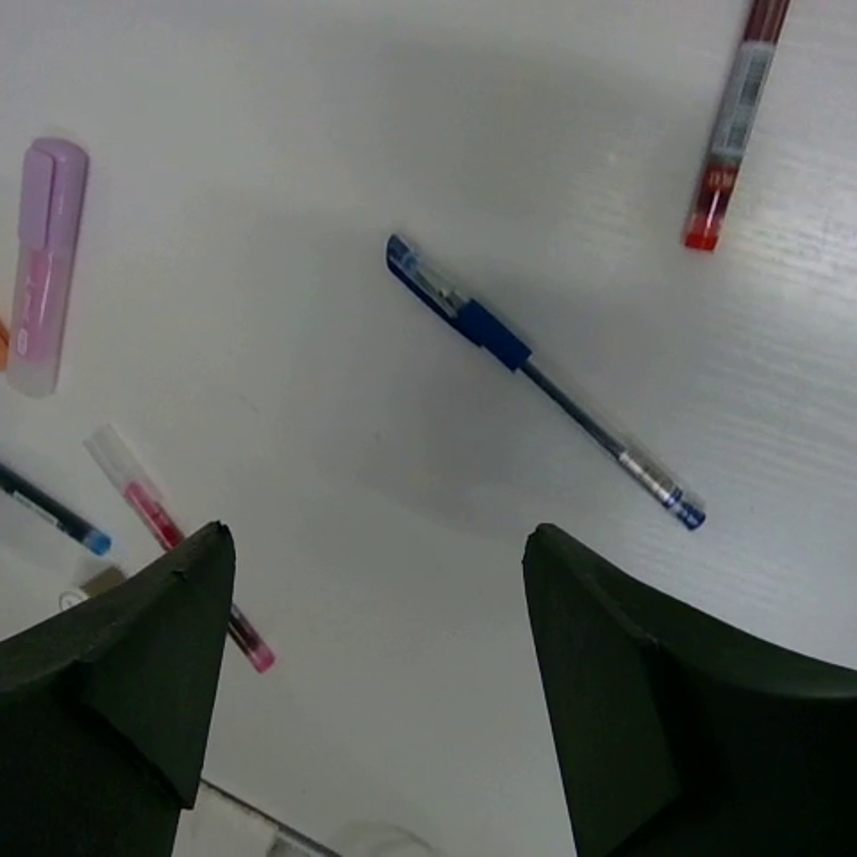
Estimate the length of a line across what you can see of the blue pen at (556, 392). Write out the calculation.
Physical size ≈ 14.8 cm
Opposite edges: (386, 247), (704, 518)
Apparent size = √((704 − 386)² + (518 − 247)²) = 418 px
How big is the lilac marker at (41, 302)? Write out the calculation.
Physical size ≈ 11.8 cm
Opposite edges: (32, 395), (58, 139)
Apparent size = √((58 − 32)² + (395 − 139)²) = 257 px
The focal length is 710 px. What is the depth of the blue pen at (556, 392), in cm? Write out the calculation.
Distance from the camera = focal length × physical size / apparent size = 710 × 14.8 / 418 = 25.1 cm
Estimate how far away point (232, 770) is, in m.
0.381
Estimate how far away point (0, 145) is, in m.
0.310
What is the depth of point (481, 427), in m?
0.268
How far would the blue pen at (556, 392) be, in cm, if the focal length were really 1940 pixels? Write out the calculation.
Distance from the camera = focal length × physical size / apparent size = 1940 × 14.8 / 418 = 68.7 cm
